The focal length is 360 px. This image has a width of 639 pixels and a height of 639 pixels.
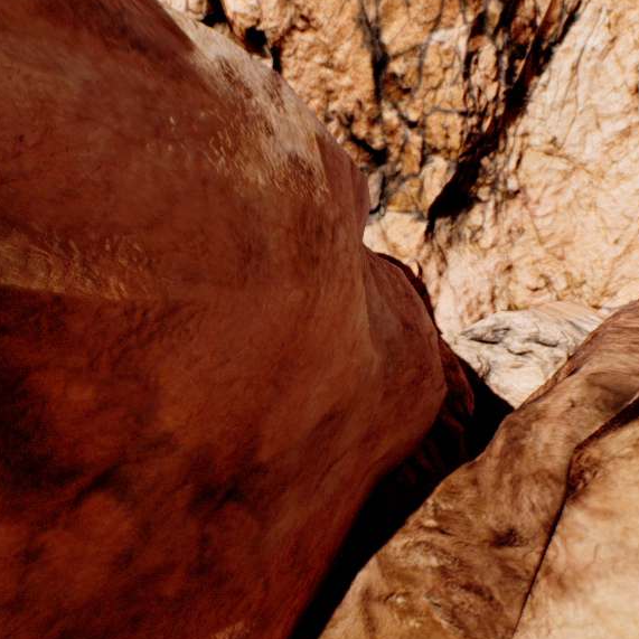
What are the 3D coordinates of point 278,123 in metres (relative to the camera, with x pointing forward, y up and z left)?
(3.15, 1.67, 0.35)

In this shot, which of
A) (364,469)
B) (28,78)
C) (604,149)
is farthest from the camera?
(604,149)

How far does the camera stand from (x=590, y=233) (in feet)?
68.5

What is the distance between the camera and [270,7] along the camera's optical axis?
18.6m

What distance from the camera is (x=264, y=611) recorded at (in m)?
3.97

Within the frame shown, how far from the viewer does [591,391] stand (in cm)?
652

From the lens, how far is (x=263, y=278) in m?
2.52

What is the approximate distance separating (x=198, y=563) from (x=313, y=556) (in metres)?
2.11

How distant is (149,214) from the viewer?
1.85 metres

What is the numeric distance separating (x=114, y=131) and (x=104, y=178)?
241mm

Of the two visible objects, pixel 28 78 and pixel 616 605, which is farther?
pixel 616 605

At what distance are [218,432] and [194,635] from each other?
213cm

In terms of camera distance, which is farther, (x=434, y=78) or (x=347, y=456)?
(x=434, y=78)

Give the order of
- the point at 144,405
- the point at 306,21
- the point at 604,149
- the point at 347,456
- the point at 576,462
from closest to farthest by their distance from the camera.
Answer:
the point at 144,405 < the point at 576,462 < the point at 347,456 < the point at 306,21 < the point at 604,149

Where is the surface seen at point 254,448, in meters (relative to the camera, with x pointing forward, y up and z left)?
(3.43, -1.24, 0.62)

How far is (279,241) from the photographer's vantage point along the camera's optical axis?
8.81 feet

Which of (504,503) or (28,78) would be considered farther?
(504,503)

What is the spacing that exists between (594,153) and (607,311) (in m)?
9.30

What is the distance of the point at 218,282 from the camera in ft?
7.20

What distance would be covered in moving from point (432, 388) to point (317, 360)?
4336mm

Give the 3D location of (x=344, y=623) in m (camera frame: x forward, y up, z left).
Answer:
(5.13, -4.51, -0.37)

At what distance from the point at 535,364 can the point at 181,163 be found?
20955mm

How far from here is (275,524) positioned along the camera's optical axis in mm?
3903
